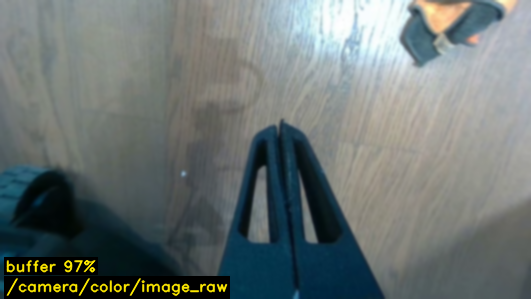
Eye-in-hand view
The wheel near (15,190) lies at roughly forty-two centimetres from the camera.
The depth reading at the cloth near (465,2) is thirty-nine centimetres.
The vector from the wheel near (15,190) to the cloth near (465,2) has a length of sixty centimetres.
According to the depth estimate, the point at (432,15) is forty-two centimetres from the camera.
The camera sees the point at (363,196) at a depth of fifty-four centimetres.
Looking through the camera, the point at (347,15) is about forty-four centimetres away.
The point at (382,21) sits forty-four centimetres from the camera.
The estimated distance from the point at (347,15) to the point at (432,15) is ten centimetres.
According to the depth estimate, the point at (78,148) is fifty-one centimetres from the camera.
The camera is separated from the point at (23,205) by forty-two centimetres.
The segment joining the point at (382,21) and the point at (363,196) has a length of twenty-six centimetres.
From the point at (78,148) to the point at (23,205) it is twelve centimetres.
